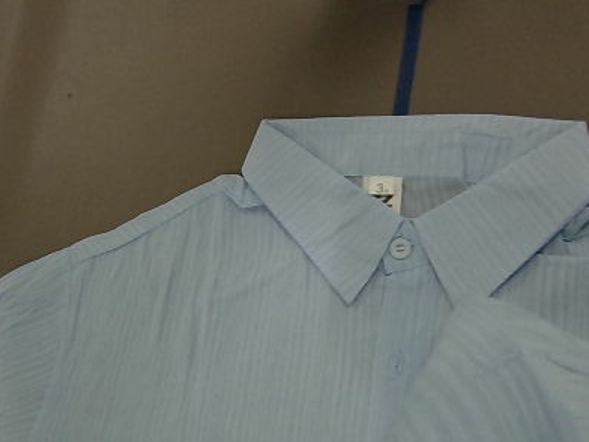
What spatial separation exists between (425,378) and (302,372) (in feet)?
0.672

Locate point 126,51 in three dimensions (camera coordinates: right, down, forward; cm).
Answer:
(-13.2, -13.3, 54.8)

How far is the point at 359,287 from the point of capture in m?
0.419

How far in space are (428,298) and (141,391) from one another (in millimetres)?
201

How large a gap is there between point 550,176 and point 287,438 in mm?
212

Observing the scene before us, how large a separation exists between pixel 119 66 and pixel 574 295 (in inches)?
14.64

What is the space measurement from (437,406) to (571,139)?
0.759 feet

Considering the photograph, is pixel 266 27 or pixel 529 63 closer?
pixel 529 63

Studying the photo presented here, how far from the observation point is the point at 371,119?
446 millimetres

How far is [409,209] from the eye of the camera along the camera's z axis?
42.3 centimetres

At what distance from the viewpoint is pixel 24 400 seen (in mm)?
497

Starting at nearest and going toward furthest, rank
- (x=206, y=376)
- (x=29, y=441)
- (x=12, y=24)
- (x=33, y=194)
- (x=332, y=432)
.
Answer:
(x=332, y=432) → (x=206, y=376) → (x=29, y=441) → (x=33, y=194) → (x=12, y=24)

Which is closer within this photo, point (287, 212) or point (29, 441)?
point (287, 212)

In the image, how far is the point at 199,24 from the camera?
526 millimetres

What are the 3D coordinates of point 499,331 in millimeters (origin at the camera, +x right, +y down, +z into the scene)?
(70, 38, 238)

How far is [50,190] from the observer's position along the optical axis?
542 millimetres

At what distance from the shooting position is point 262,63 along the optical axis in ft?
1.617

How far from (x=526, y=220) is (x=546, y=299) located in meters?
0.045

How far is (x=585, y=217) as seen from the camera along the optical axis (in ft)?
1.237

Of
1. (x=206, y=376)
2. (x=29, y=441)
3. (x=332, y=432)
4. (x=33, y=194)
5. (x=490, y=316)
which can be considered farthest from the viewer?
(x=33, y=194)

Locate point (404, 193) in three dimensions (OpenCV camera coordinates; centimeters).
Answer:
(6.7, -1.7, 42.5)

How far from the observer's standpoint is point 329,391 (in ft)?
1.345

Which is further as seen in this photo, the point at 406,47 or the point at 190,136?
the point at 190,136
